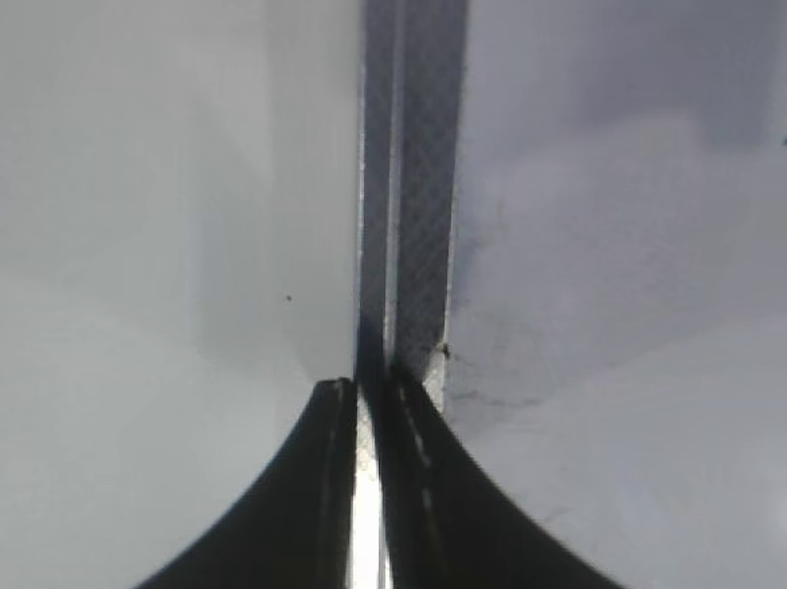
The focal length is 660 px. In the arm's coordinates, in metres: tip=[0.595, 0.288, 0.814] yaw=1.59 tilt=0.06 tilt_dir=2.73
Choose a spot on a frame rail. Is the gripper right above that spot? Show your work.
Frame rail: at (419, 157)
Where the gripper would land: (368, 389)
Gap right in the image ≈ 0.009 m
Gap up in the image ≈ 0.050 m
Image right, in the arm's axes = (cos(yaw), sin(yaw)) = (cos(1.59), sin(1.59)) = (-0.019, 1.000)
Image up, in the arm's axes = (-sin(yaw), cos(yaw)) = (-1.000, -0.019)
Move = gap right × image right + gap up × image up = 0.009 × (-0.019, 1.000) + 0.050 × (-1.000, -0.019) = (-0.050, 0.008) m
Goal = tip + move = (0.595, 0.288) + (-0.050, 0.008) = (0.545, 0.296) m
Distance to move = √((-0.050)² + 0.008²) = 0.051 m
Lined up (within 0.02 m)? 0.051 ≥ 0.02, so no
